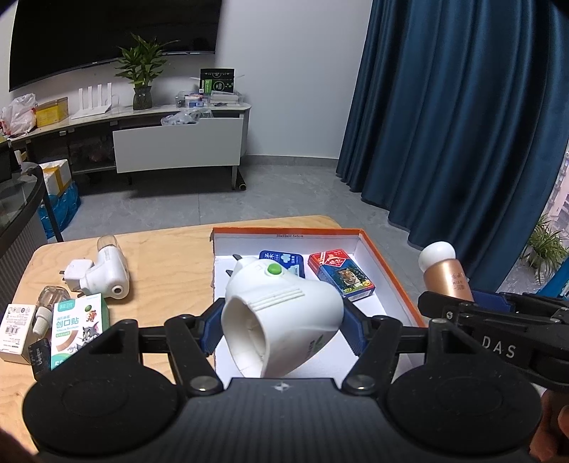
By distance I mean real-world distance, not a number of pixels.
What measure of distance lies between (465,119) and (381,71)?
24.21 inches

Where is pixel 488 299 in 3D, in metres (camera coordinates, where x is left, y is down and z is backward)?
(-0.156, 0.042, -0.155)

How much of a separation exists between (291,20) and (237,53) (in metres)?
0.383

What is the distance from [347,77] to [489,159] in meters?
1.085

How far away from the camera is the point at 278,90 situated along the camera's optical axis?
1.439 m

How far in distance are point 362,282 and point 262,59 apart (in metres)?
1.492

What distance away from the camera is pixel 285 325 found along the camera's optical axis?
0.337 feet

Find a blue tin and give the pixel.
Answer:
(285, 260)

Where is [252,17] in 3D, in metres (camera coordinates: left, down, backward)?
(0.183, -1.287, -1.091)

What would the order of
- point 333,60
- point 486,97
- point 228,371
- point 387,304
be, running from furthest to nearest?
point 333,60 → point 486,97 → point 387,304 → point 228,371

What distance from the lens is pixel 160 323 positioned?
27.2 cm

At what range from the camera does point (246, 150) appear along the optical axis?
5.477 feet

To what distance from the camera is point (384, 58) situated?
1.118 m

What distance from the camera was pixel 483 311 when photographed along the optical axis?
0.371 feet

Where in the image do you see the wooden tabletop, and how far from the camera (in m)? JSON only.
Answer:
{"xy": [167, 256], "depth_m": 0.363}

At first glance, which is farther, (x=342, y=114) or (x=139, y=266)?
(x=342, y=114)

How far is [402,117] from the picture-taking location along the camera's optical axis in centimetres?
117.3

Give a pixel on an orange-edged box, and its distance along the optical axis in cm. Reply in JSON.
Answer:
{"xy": [391, 274], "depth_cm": 33.2}

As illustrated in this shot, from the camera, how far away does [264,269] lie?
0.421 ft

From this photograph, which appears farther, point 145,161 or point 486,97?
point 145,161

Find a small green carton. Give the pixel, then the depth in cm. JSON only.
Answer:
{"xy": [78, 326], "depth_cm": 20.7}
